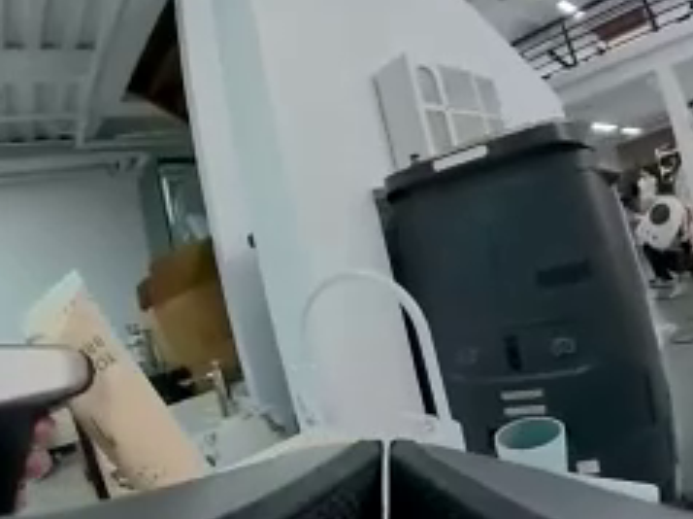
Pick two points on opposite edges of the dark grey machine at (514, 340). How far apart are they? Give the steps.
True size: about 50.0 cm
Edges: (439, 365), (644, 298)
Size in the image = sqrt((644 - 439)^2 + (365 - 298)^2) = 216 px
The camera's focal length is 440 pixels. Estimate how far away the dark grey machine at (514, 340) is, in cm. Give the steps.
Distance = focal length * true size / size in the image = 440 * 50.0 / 216 = 101.9 cm
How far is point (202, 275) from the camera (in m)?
1.843
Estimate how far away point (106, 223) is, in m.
3.564
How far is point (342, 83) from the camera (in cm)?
106.0
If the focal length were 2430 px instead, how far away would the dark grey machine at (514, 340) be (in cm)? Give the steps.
Distance = focal length * true size / size in the image = 2430 * 50.0 / 216 = 562.5 cm
